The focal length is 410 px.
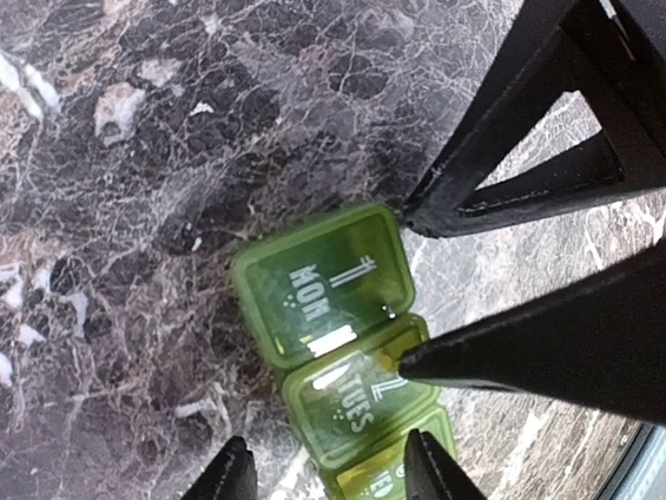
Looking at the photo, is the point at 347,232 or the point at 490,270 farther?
the point at 490,270

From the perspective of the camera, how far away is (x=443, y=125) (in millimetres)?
128

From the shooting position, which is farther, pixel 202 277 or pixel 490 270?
pixel 490 270

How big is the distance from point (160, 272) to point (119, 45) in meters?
0.062

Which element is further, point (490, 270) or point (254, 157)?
point (490, 270)

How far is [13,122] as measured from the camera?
3.06 inches

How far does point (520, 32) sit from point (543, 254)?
109 millimetres

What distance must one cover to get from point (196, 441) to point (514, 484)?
0.500ft

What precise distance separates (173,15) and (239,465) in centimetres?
11.6

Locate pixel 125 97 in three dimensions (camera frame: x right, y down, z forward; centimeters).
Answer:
(-5.3, -3.9, 9.0)

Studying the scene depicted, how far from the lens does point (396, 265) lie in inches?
3.72

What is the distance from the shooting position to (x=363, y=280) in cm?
9.1

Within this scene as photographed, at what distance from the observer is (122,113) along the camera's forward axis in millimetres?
90

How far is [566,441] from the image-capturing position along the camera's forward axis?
176 millimetres

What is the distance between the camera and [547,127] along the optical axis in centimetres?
15.1

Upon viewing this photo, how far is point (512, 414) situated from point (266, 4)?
0.180 meters

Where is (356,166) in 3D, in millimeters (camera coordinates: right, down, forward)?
(7, -24, 117)

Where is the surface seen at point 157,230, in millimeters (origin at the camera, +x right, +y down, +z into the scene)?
(-44, -5, 96)

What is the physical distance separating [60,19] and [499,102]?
0.112m

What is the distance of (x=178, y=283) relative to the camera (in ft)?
0.325

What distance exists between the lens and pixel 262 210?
0.106 metres
